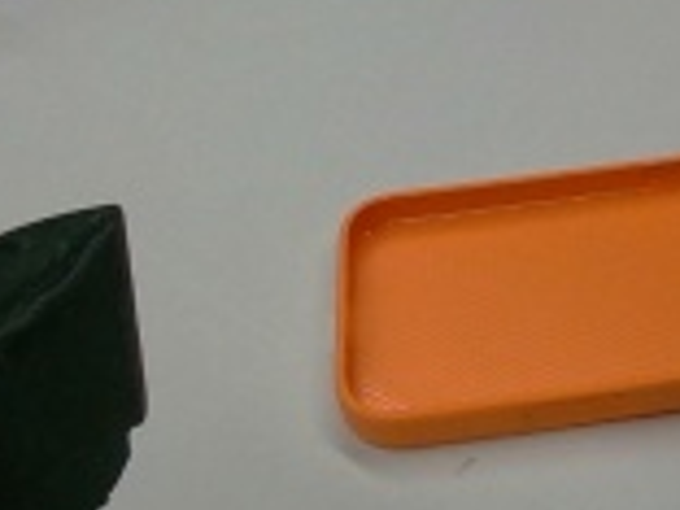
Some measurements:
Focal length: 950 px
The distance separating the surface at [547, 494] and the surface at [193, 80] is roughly 19.7 cm.
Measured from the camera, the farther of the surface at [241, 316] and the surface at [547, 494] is the surface at [241, 316].
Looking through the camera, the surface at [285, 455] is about 21.6 cm away.
